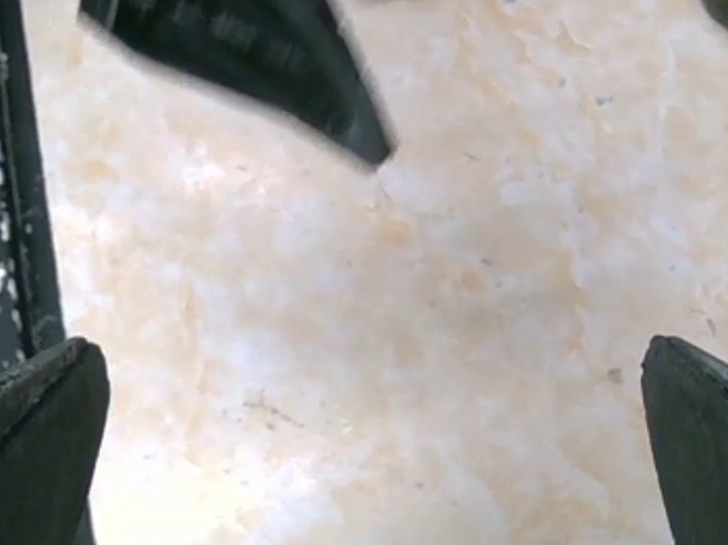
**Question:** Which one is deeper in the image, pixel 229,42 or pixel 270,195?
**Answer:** pixel 270,195

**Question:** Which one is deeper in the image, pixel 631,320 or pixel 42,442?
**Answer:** pixel 631,320

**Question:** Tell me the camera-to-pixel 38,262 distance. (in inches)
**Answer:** approx. 19.1 in

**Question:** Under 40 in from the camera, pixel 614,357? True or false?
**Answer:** true

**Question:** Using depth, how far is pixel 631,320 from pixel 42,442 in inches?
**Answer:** approx. 14.7 in

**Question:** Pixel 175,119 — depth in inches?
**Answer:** approx. 19.9 in

